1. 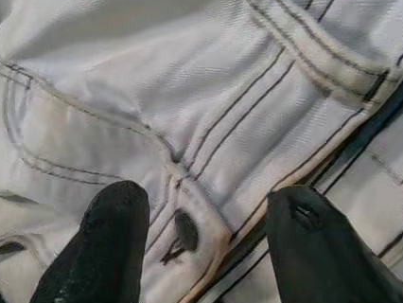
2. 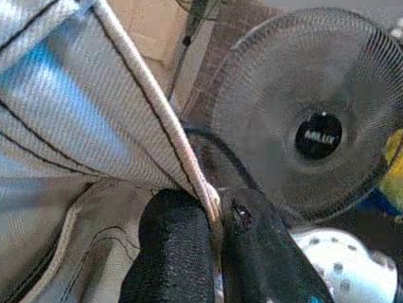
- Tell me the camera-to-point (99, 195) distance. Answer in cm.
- About 10.5 centimetres.
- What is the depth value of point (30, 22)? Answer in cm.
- Close to 5.8 centimetres.
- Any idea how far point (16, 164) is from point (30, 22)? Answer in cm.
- Best guess: 3.0 centimetres.
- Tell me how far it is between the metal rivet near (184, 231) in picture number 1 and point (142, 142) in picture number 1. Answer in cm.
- ~4.7 centimetres
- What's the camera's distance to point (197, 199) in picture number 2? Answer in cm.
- Somewhere near 7.7 centimetres.
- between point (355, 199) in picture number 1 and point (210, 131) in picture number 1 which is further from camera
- I'd go with point (210, 131) in picture number 1.
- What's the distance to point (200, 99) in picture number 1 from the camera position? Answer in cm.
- It's about 15.2 centimetres away.
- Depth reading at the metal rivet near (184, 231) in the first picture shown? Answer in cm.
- Its depth is about 15.5 centimetres.
